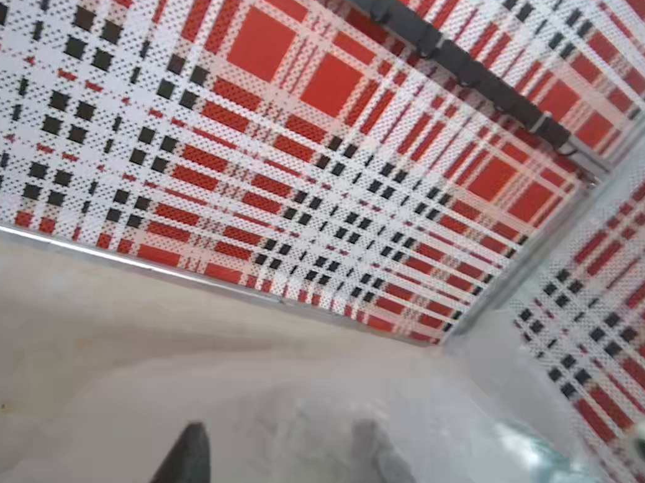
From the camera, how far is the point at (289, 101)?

Estimated at 58.5 cm.

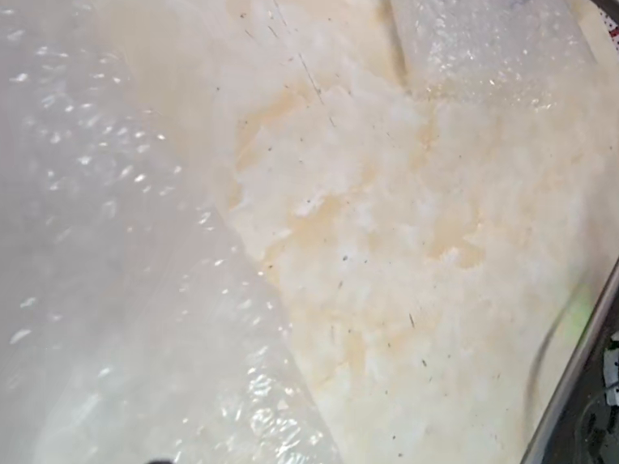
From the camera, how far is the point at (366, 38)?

Estimated at 30.3 cm.

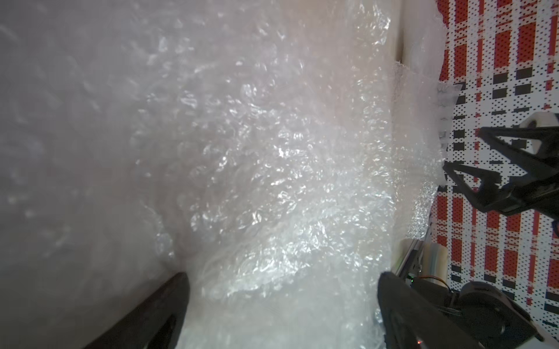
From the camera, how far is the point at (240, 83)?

Estimated at 10.4 cm.

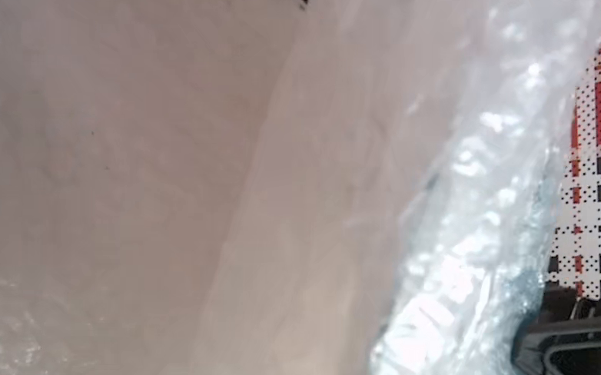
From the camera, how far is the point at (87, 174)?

Estimated at 20.8 cm.

